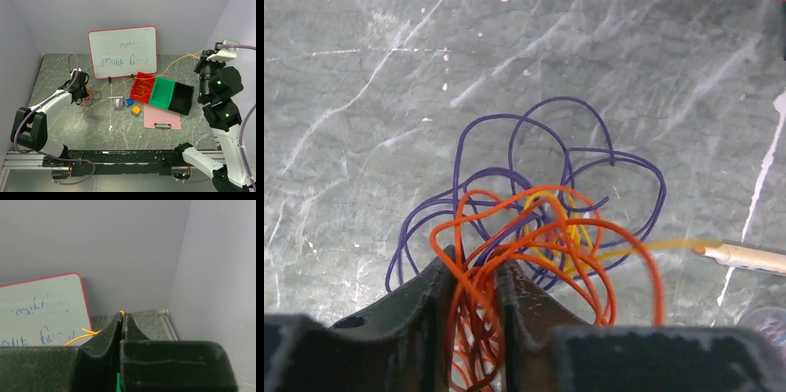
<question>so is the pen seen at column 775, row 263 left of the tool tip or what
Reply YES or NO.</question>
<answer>NO</answer>
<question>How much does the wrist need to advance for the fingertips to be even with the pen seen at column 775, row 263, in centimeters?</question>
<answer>3.8 cm</answer>
